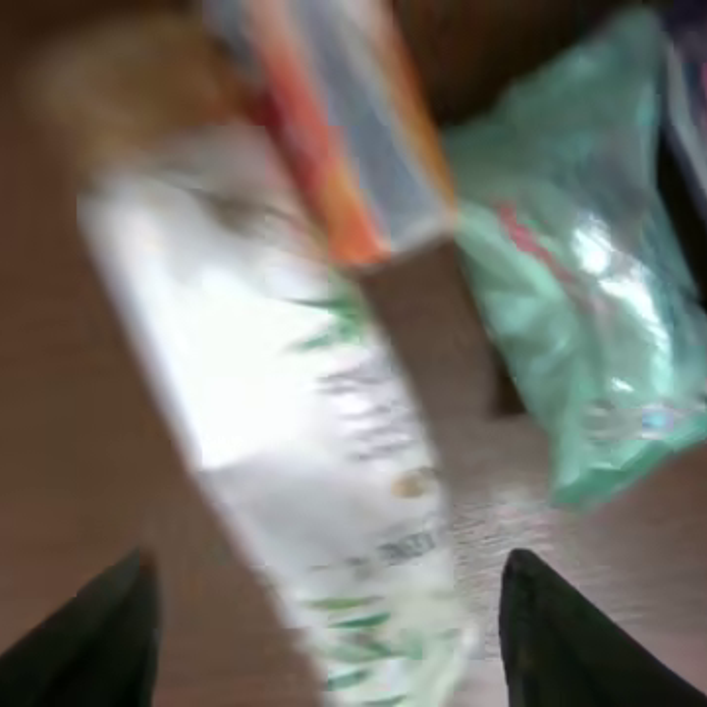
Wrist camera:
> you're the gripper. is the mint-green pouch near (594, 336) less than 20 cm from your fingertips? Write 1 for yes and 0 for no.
1
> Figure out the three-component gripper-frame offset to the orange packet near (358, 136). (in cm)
right by 0.7, then up by 5.6, then forward by 7.4
